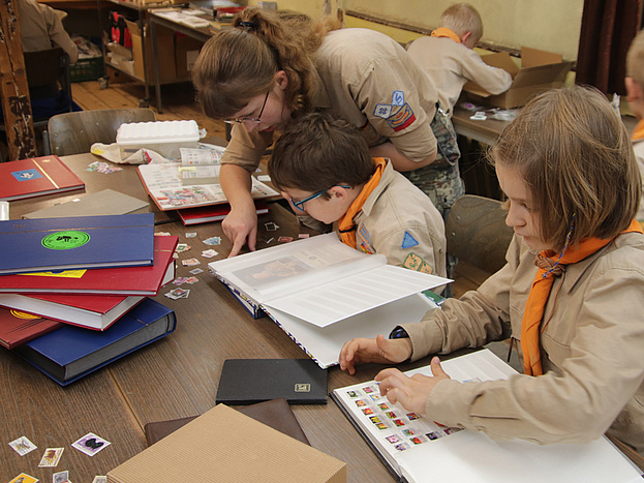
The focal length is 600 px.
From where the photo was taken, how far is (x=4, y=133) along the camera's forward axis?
4.45 meters

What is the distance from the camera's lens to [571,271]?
1.01 metres

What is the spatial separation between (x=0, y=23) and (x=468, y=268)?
2986 mm

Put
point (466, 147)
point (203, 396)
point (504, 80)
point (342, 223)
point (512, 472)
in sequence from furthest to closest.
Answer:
point (466, 147) > point (504, 80) > point (342, 223) > point (203, 396) > point (512, 472)

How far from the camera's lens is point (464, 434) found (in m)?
0.91

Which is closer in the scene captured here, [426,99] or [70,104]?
[426,99]

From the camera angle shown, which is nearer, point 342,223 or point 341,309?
point 341,309

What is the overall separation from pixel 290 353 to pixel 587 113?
682 millimetres

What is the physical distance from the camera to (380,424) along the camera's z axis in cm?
95

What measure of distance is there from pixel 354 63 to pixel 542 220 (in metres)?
0.85

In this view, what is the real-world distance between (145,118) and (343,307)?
76.3 inches

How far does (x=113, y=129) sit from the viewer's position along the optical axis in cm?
275

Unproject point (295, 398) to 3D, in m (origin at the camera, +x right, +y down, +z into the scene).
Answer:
(-0.05, 0.27, 1.03)

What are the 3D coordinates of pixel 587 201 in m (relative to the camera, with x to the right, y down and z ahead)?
(0.40, -0.06, 0.89)

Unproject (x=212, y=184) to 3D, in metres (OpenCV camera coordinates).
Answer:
(-0.37, -0.19, 2.03)

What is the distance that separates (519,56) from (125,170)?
2495 millimetres

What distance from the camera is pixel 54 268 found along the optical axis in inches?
47.9

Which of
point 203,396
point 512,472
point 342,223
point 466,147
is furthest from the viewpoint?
point 466,147

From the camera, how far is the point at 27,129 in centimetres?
372

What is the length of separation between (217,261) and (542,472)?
0.95 meters

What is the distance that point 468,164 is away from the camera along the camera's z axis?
3850 mm

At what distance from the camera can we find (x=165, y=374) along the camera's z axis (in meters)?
1.12

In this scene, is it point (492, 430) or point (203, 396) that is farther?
point (203, 396)
